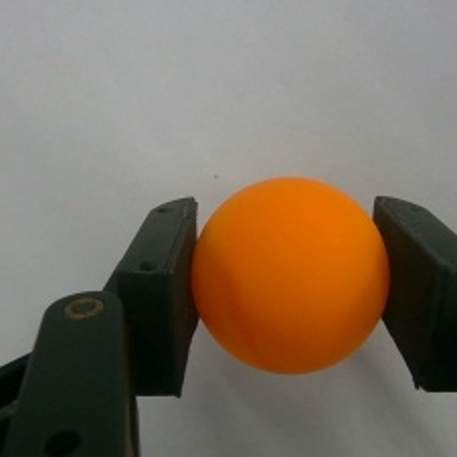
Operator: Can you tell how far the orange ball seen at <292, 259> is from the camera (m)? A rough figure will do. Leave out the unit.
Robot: 0.09
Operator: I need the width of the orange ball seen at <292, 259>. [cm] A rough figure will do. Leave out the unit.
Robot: 4
